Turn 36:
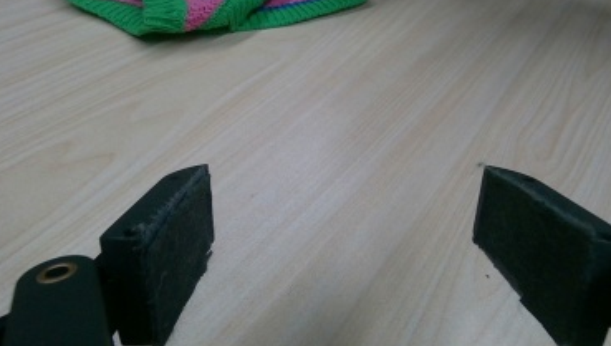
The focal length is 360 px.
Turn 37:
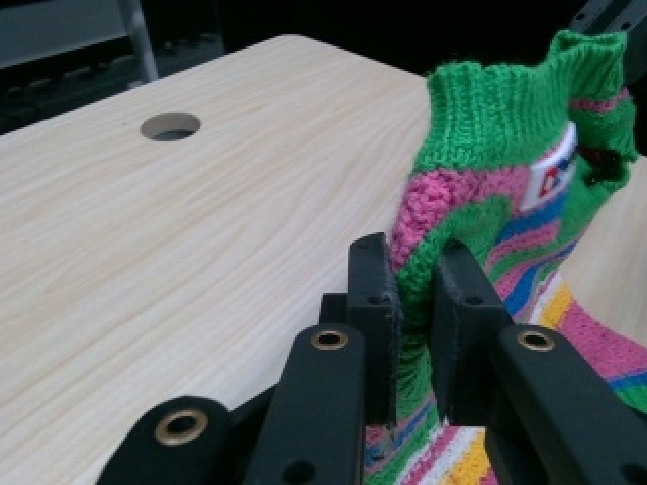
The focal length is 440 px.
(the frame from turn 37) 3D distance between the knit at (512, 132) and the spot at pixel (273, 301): 189 millimeters
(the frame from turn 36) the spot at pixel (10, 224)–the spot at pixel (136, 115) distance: 74 millimeters
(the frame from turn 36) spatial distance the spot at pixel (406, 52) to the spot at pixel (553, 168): 116 millimeters
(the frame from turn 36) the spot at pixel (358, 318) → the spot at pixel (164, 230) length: 94 millimeters
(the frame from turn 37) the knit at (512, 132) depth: 94 millimeters
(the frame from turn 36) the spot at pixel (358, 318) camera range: 139 millimeters
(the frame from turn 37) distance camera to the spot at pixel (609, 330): 238 millimeters
